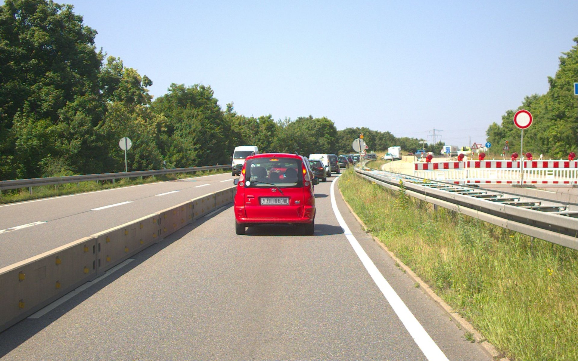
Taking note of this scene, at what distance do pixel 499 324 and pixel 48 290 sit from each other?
4.53 meters

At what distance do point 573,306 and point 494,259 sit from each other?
326 cm

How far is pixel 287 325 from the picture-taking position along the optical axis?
31.3 feet

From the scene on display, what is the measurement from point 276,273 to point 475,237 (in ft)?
8.92

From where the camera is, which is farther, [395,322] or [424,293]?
[424,293]

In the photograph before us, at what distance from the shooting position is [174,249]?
1759 centimetres

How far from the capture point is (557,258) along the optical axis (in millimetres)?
10118

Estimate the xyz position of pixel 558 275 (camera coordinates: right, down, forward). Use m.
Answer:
(2.44, 0.88, 9.26)

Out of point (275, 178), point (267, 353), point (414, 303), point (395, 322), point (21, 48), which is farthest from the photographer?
point (21, 48)

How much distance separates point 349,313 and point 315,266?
4.42 meters

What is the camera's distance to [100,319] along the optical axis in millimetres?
9993

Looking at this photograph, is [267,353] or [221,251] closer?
[267,353]

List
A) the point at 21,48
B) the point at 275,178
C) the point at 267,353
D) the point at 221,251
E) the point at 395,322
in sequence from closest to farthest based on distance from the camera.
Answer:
1. the point at 267,353
2. the point at 395,322
3. the point at 221,251
4. the point at 275,178
5. the point at 21,48

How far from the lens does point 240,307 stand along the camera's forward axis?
34.8 ft

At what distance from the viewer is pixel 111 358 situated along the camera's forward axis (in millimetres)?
7990

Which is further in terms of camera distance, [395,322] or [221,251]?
[221,251]

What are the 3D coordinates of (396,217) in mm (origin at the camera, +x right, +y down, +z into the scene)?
(2310, 863, 21818)

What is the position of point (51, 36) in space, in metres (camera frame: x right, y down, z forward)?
(-14.53, -8.64, 63.70)

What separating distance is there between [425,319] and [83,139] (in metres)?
53.9

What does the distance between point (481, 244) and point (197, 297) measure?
4048 millimetres

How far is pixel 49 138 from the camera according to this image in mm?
60155

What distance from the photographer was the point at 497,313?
8.81 meters

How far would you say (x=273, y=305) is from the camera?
10.9m
